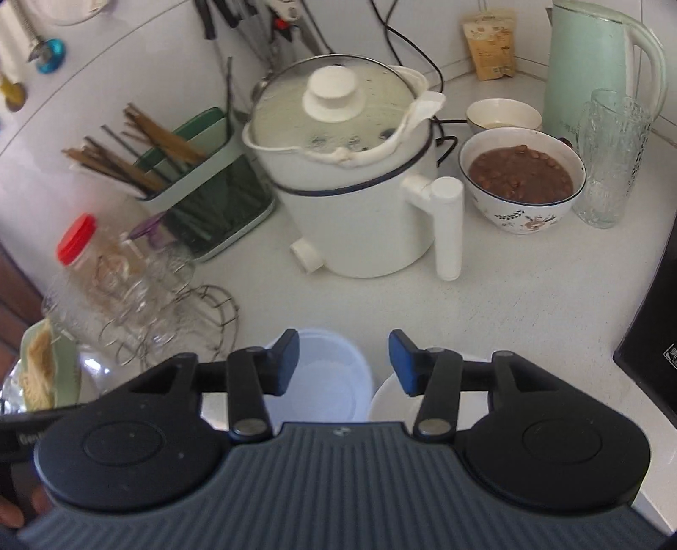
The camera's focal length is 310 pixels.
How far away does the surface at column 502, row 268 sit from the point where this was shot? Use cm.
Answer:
approx. 30.9 cm
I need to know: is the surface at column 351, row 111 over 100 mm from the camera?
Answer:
yes
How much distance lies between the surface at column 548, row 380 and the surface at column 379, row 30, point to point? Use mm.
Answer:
approx. 613 mm
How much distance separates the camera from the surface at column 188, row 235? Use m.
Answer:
approx. 0.415 m
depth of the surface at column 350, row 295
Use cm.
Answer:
approx. 34.4 cm
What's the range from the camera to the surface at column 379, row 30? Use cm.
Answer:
approx. 46.9 cm
